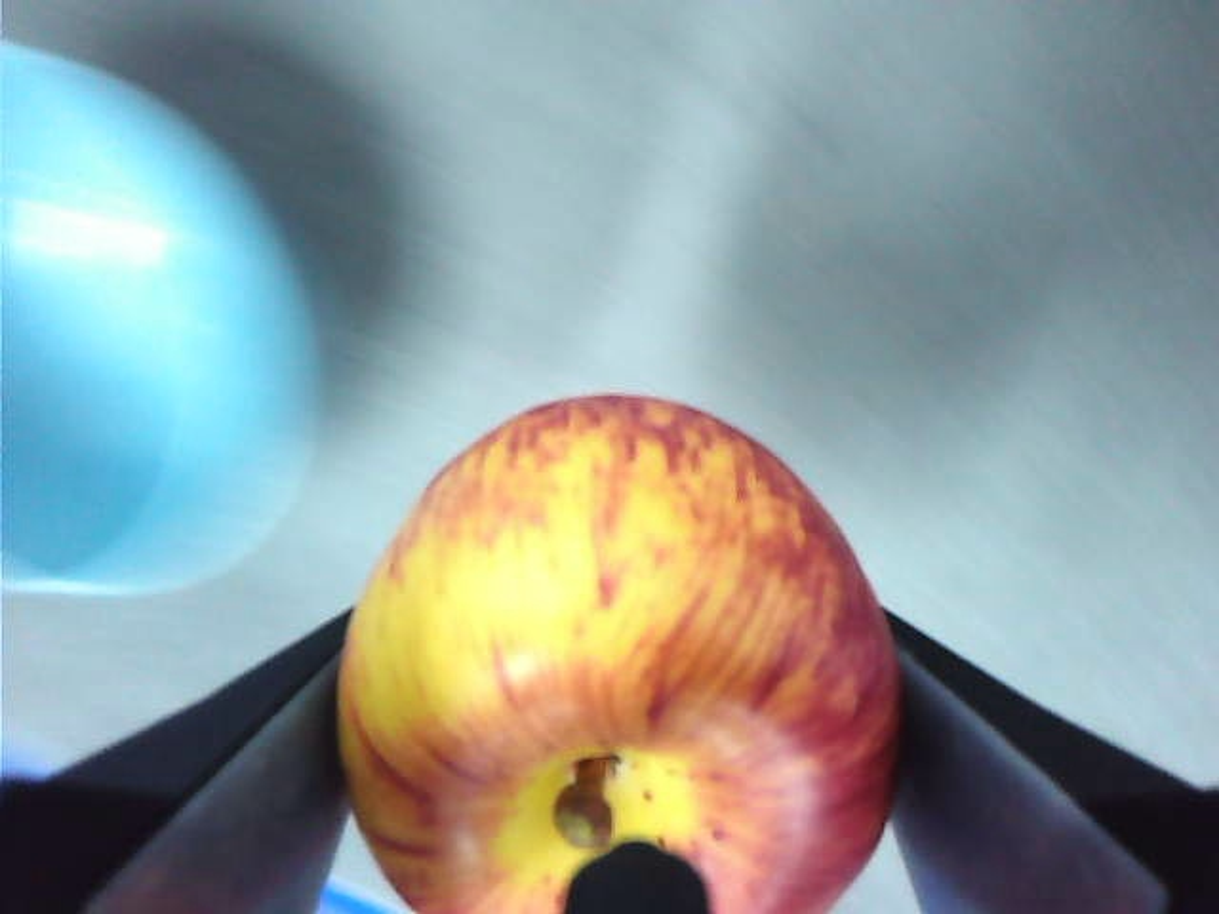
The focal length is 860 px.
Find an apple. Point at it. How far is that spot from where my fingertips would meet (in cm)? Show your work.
Where the fingertips would meet: pixel (623, 619), depth: about 13.4 cm
Apple: pixel (619, 638), depth: about 8.4 cm
Ahead = object depth - fingertip depth = 8.4 - 13.4 = -5.0 cm
Right of the fingertips: about 0.0 cm
Down from the fingertips: about -0.8 cm
Distance = sqrt(ahead^2 + right^2 + down^2) = sqrt((-5.0)^2 + 0.0^2 + (-0.8)^2) = 5.1 cm
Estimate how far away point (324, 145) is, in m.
0.22
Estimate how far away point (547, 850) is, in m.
0.09
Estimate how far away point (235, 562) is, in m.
0.25
